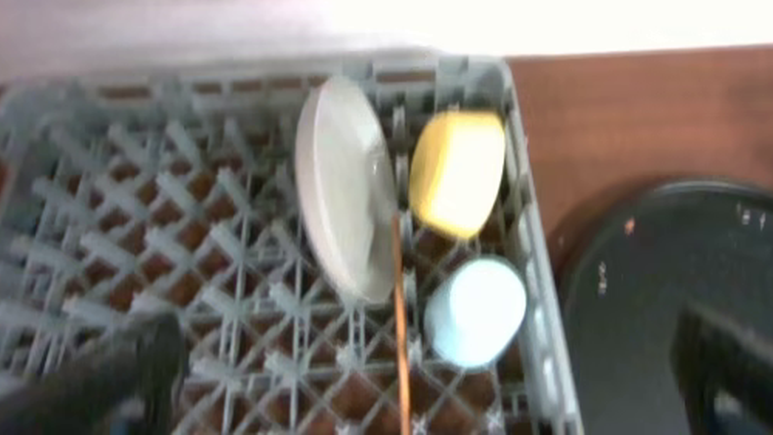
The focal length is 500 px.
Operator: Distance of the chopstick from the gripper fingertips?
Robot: About 36.9 cm
